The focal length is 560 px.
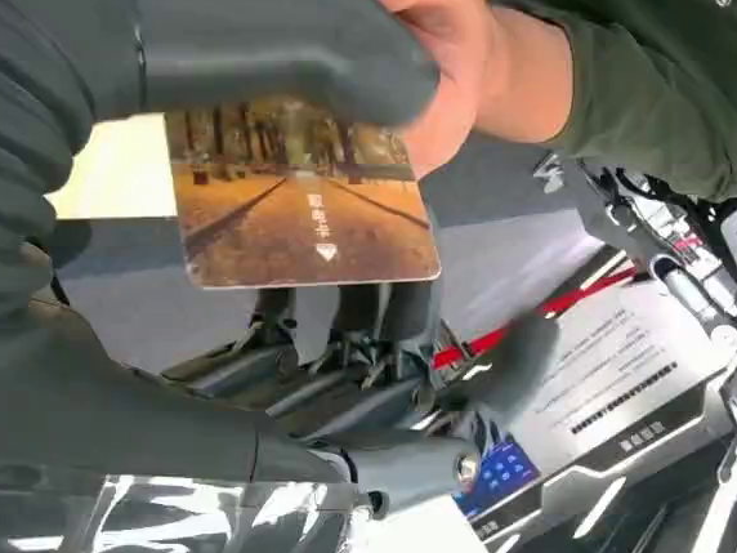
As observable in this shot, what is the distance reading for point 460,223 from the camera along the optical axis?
11.382 feet

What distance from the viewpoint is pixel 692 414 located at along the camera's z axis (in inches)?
239.83

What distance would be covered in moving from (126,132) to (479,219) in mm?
3218

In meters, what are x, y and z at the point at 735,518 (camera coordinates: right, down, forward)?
(2.525, 1.675, 3.516)

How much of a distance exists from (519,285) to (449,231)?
2585 mm

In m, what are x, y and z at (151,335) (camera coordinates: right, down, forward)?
(-0.937, 0.261, 2.546)

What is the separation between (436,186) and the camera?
9.536ft

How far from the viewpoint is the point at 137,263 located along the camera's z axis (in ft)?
6.854

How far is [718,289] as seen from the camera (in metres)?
1.684

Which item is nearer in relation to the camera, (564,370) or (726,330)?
(726,330)

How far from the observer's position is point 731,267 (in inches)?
62.57

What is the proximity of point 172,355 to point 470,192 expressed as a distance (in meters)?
1.801

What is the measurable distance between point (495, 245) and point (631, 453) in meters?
3.749

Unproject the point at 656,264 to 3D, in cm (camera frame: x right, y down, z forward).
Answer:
(96.6, -4.0, 177.3)

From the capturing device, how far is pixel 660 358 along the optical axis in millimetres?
6360

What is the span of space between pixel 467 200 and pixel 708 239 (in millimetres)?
1706

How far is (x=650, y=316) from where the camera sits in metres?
6.446

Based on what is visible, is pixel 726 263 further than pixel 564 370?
No

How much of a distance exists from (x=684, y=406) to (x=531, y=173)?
4.406 metres

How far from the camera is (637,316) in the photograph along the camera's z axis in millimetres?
6530
